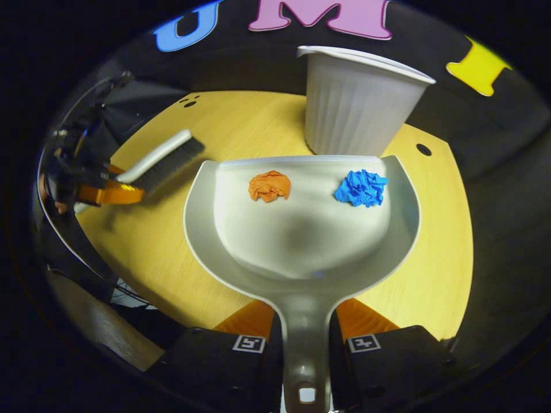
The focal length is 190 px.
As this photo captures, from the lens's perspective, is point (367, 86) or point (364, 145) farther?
point (364, 145)

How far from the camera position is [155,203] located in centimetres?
32.3

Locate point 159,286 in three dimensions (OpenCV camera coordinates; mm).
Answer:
(-205, 148, 238)

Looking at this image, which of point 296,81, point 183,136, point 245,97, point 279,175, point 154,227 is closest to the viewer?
point 279,175

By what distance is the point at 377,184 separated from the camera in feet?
0.557

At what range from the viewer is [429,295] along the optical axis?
0.184 metres

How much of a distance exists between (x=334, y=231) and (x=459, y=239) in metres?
0.306

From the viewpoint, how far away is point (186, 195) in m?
0.326

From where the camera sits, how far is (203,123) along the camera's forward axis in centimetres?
45.9

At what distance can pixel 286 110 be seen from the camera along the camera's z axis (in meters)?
0.453

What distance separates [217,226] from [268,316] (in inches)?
4.87

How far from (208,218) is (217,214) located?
15 mm

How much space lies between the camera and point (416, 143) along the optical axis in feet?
1.184

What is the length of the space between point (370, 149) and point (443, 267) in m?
0.274

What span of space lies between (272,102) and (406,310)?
665 millimetres

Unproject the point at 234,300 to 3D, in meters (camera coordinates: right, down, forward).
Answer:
(-0.064, 0.150, 0.226)

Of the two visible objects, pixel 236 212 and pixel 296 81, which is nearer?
pixel 236 212

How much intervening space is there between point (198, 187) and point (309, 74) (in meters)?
0.242

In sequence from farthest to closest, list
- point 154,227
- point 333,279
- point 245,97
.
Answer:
point 245,97 → point 154,227 → point 333,279

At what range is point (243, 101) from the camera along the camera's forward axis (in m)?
0.509

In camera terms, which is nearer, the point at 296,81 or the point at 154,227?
the point at 154,227

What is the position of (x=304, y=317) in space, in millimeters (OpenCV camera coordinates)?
(15, 80, 96)

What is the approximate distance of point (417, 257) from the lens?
224 mm
